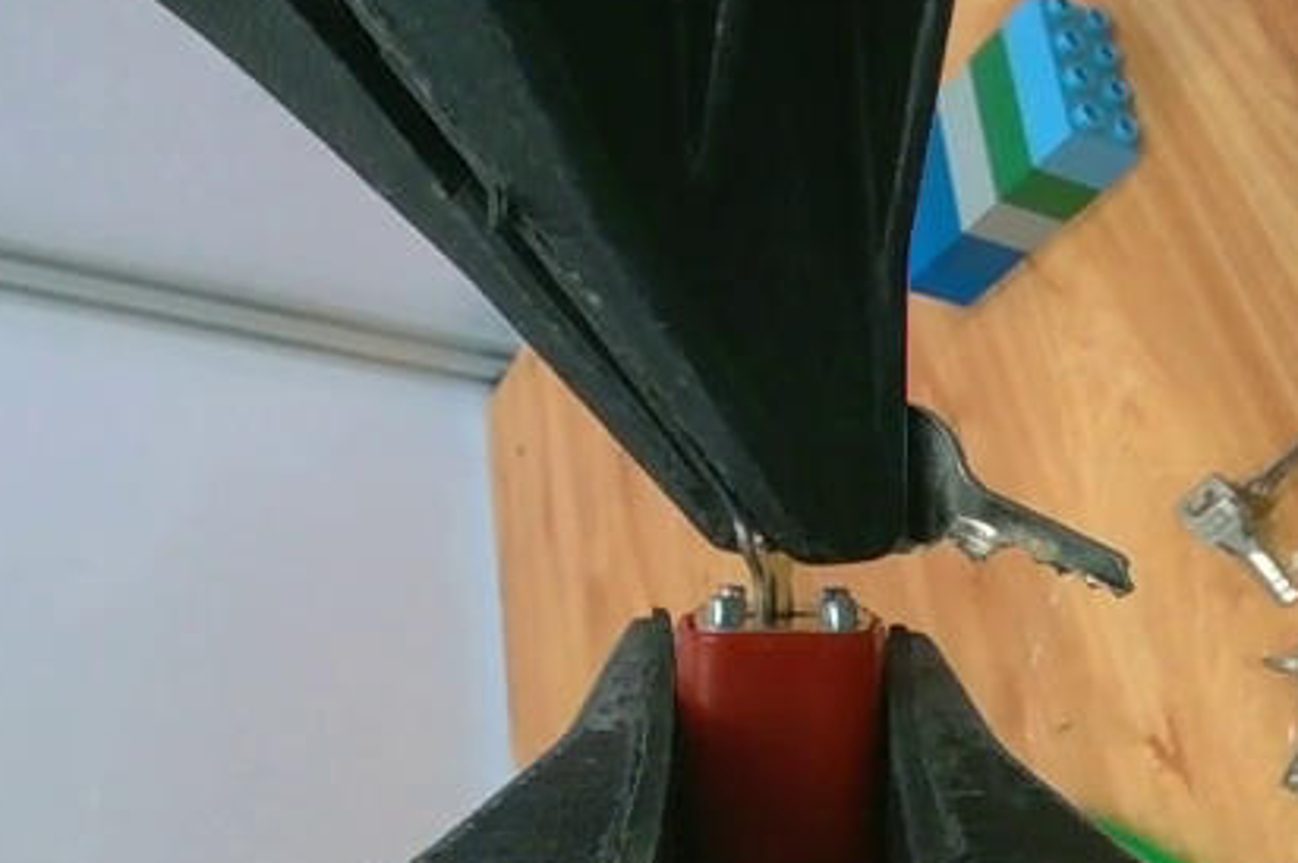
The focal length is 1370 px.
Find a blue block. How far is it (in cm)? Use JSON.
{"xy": [1075, 102], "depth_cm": 44.5}
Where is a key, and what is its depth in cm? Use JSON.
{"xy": [975, 514], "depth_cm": 13.1}
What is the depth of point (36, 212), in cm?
85.6
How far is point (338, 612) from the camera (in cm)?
87.5
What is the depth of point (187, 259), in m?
0.91
